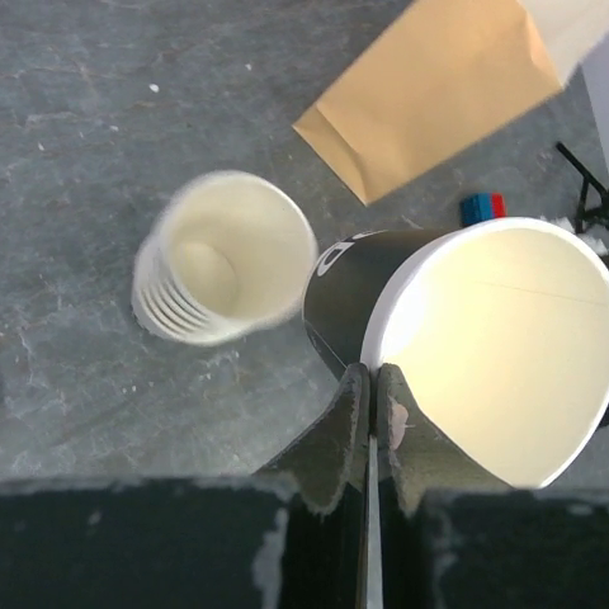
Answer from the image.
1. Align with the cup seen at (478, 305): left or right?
right
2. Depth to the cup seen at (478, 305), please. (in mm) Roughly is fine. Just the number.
211
